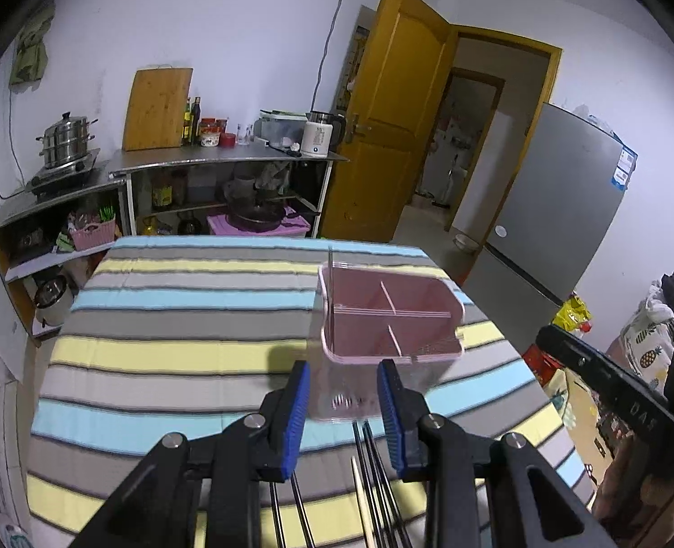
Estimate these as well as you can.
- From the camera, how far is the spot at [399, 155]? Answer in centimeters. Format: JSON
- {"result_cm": 182.6}
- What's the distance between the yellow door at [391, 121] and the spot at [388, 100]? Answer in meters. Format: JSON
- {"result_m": 0.157}
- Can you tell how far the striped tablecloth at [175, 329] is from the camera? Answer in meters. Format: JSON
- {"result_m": 0.316}
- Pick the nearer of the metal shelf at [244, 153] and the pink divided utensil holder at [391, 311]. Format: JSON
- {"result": "pink divided utensil holder"}
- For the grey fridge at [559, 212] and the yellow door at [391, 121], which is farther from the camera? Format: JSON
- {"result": "yellow door"}
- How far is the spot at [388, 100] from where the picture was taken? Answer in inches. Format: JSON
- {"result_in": 57.8}
